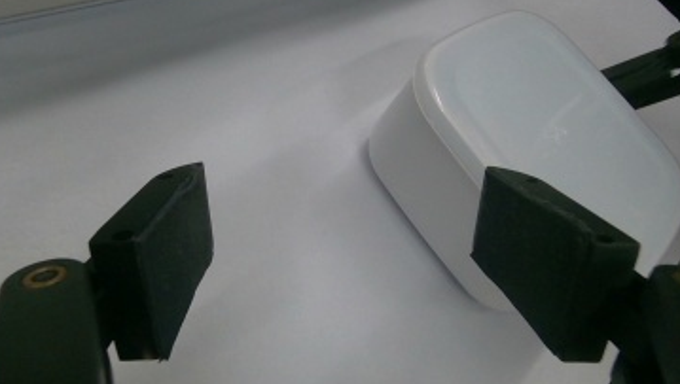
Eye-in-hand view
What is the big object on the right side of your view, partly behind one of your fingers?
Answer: It is a white container with a pale lid.
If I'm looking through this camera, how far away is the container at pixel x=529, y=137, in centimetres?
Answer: It's about 17.2cm away.
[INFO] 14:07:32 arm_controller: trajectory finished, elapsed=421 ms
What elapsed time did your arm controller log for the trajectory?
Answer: The logged elapsed time was 421 ms.
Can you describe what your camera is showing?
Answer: A white container with rounded corners and a pale lid sits on a plain white surface, with my two dark gripper fingers in the foreground.
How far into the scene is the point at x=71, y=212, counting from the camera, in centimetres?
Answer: About 14.8cm from the camera.
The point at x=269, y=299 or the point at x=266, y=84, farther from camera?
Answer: It's the point at x=266, y=84.
